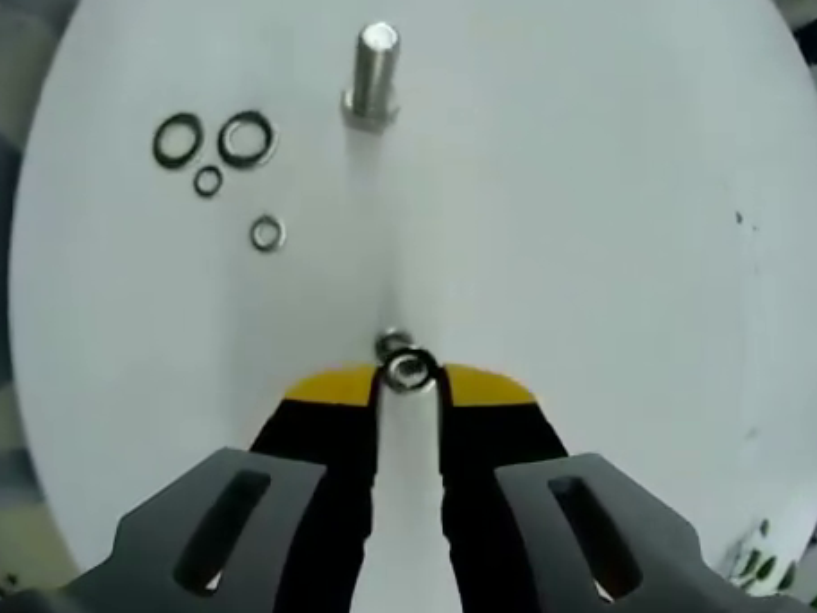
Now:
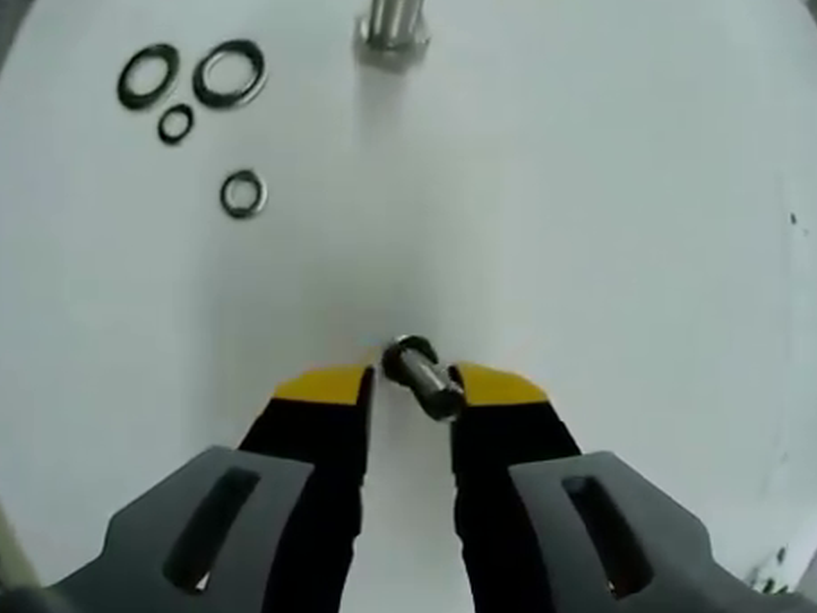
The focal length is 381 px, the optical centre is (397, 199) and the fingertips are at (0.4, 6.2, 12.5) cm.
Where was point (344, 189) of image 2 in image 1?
[342, 227]
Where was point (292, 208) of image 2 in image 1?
[305, 244]
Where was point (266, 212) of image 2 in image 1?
[285, 247]
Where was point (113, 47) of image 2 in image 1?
[140, 113]
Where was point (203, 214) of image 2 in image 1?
[234, 251]
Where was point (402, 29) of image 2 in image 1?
[377, 103]
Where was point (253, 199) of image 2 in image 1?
[274, 237]
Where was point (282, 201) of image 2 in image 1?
[296, 239]
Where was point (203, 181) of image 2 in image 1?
[233, 226]
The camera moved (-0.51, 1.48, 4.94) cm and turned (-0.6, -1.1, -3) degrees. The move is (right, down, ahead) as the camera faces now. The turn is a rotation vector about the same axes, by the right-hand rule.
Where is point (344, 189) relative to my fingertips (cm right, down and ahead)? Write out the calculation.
In image 1: (342, 227)
Lens distortion: small
Corrected for the turn = (342, 227) rotated by (0.6, 1.1, 3) degrees = (348, 220)
Disparity in y = 220 - 189 = 31 px
Pixels from centre = 220 - 199 = 21 px
Depth = (focal length * move down - pixels from centre * move ahead) / disparity = (381 * 1.48 - 21 * 4.94) / 31 = (563.88 - 103.74) / 31 = 460.14 / 31 = 14.8 cm
Right of the camera = (x - centre x) * depth / focal length = (344 - 397) * 14.8 / 381 = -2.1 cm
Down from the camera = (y - centre y) * depth / focal length = (189 - 199) * 14.8 / 381 = -0.4 cm
From the fingertips = (right, down, depth) - fingertips = (-2.1, -0.4, 14.8) - (0.4, 6.2, 12.5) = (-2.5, -6.6, 2.3) cm
Between the fingers? no
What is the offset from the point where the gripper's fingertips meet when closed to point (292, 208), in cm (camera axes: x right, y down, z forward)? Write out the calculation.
In image 1: (305, 244)
Lens distortion: small
Corrected for the turn = (305, 244) rotated by (0.6, 1.1, 3) degrees = (311, 235)
Disparity in y = 235 - 208 = 27 px
Pixels from centre = 235 - 199 = 36 px
Depth = (focal length * move down - pixels from centre * move ahead) / disparity = (381 * 1.48 - 36 * 4.94) / 27 = (563.88 - 177.84) / 27 = 386.04 / 27 = 14.3 cm
Right of the camera = (x - centre x) * depth / focal length = (292 - 397) * 14.3 / 381 = -3.9 cm
Down from the camera = (y - centre y) * depth / focal length = (208 - 199) * 14.3 / 381 = 0.3 cm
From the fingertips = (right, down, depth) - fingertips = (-3.9, 0.3, 14.3) - (0.4, 6.2, 12.5) = (-4.3, -5.9, 1.8) cm
Between the fingers? no
